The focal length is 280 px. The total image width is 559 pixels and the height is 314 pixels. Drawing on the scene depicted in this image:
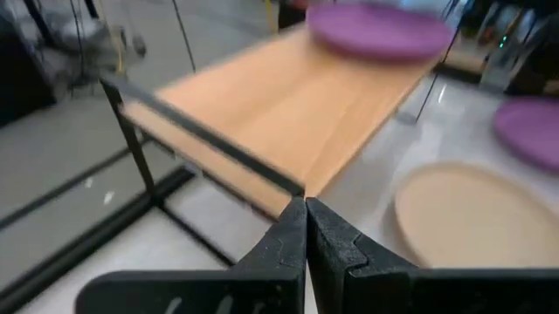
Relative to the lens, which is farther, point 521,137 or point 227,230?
point 521,137

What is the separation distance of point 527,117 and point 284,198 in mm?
552

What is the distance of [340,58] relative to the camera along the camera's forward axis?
1.148ft

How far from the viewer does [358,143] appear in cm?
24.7

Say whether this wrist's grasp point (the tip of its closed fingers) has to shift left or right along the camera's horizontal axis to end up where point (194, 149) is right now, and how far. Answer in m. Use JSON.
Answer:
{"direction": "left", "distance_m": 0.078}

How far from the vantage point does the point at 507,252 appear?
32.9 cm

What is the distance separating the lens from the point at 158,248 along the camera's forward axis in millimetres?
322

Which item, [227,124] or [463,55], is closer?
[227,124]

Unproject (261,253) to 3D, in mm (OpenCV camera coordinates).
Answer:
(-5, 21, 62)

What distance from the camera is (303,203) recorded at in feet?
0.305

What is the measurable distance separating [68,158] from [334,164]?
1.613 m

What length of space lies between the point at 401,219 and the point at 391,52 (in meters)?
0.203

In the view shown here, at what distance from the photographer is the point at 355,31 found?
38.6 centimetres

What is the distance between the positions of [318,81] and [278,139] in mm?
104

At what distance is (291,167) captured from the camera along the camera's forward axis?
22.4 cm

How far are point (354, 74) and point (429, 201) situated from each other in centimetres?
20.1

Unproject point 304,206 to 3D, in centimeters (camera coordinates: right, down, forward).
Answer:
(0.7, 1.5, 9.0)

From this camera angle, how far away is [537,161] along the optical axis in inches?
17.16

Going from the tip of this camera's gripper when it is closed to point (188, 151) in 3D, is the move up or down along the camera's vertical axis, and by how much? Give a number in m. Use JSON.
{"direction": "up", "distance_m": 0.025}

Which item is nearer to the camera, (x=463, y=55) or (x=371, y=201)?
(x=371, y=201)

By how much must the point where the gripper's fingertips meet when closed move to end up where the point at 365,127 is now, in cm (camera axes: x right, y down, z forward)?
(6.7, -4.8, 15.3)

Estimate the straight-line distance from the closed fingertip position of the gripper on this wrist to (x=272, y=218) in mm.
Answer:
79

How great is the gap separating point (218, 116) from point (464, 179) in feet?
1.191

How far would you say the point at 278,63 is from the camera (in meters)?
0.336

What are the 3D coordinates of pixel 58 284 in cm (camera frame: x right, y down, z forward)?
(-23.2, 13.0, 28.9)

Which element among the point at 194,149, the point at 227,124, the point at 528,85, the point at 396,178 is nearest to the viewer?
the point at 194,149

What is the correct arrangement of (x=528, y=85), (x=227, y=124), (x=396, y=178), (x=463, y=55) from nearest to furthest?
1. (x=227, y=124)
2. (x=396, y=178)
3. (x=528, y=85)
4. (x=463, y=55)
